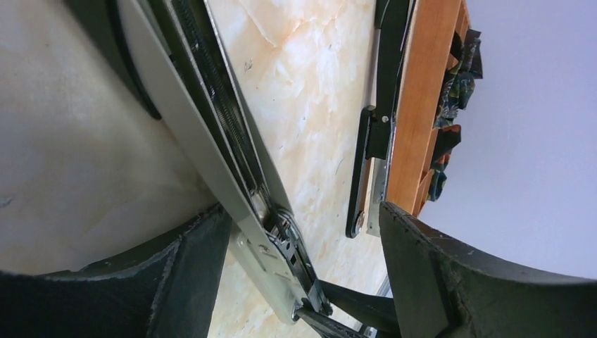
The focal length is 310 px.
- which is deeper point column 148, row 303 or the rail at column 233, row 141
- The rail at column 233, row 141
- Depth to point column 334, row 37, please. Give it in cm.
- About 21.1 centimeters
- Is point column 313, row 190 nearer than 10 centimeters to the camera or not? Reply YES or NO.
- NO
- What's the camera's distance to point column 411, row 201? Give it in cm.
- About 44.9 centimeters
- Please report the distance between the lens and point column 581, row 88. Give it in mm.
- About 545 millimeters
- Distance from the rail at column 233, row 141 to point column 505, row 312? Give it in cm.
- About 9.2 centimeters
